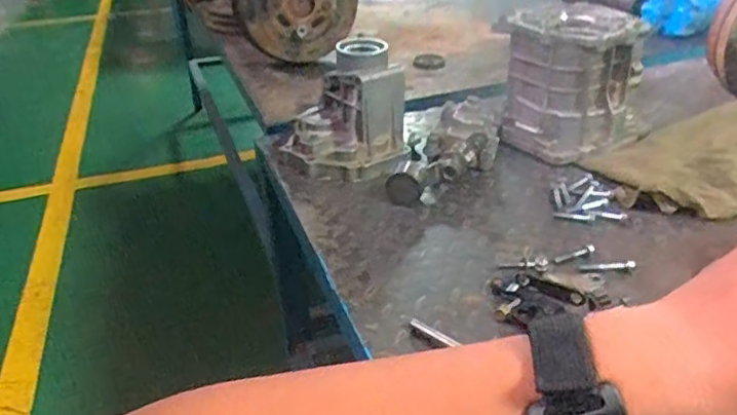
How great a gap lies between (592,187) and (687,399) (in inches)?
23.02

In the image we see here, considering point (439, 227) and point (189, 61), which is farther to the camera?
point (189, 61)

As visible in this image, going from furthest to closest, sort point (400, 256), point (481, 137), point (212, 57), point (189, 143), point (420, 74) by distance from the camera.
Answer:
point (189, 143) → point (212, 57) → point (420, 74) → point (481, 137) → point (400, 256)

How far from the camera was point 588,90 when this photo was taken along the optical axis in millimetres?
783

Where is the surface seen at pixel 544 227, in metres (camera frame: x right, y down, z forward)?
(0.205, 0.023, 0.715)

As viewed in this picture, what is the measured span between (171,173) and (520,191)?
1537 millimetres

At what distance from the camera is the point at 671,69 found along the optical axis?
1.057 meters

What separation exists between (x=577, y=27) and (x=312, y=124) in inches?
14.60

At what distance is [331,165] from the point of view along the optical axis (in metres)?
0.805

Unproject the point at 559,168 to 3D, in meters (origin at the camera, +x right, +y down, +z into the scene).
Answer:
(0.254, -0.051, 0.815)

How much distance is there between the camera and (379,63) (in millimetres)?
781

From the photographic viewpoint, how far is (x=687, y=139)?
2.563ft

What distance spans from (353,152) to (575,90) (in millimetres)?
295

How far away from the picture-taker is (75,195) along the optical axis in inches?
77.19

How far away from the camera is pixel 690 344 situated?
22.5cm

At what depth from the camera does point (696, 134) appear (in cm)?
78.2

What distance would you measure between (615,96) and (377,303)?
1.454 feet

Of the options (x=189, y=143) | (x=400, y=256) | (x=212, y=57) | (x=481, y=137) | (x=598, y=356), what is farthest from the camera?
(x=189, y=143)

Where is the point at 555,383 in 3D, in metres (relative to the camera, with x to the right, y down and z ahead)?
(0.068, 0.064, 0.222)

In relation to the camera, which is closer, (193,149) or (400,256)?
(400,256)

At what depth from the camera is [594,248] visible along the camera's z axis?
66.5 centimetres

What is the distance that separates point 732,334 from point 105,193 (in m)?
1.975

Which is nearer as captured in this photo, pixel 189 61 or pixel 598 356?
pixel 598 356
